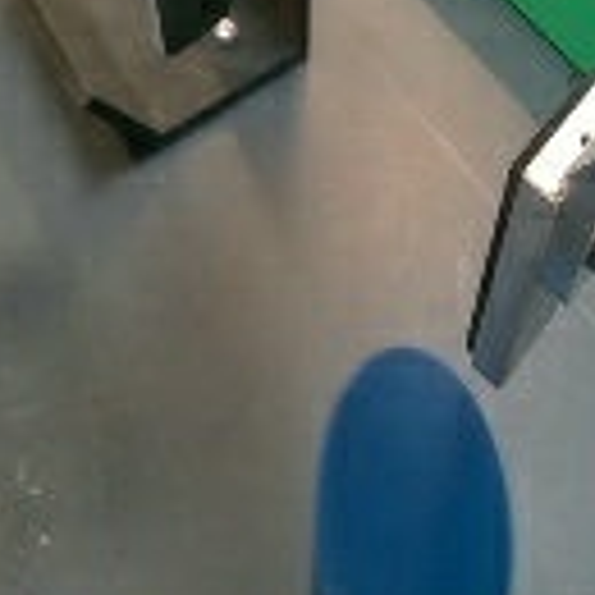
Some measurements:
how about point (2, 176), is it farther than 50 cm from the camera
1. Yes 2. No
2

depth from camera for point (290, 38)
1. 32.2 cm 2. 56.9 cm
1

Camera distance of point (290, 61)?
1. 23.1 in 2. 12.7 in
2

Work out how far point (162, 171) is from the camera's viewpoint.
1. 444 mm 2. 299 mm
2

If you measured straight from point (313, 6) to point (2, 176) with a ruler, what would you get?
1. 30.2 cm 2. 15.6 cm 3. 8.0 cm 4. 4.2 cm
2

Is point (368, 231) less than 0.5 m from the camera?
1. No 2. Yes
2

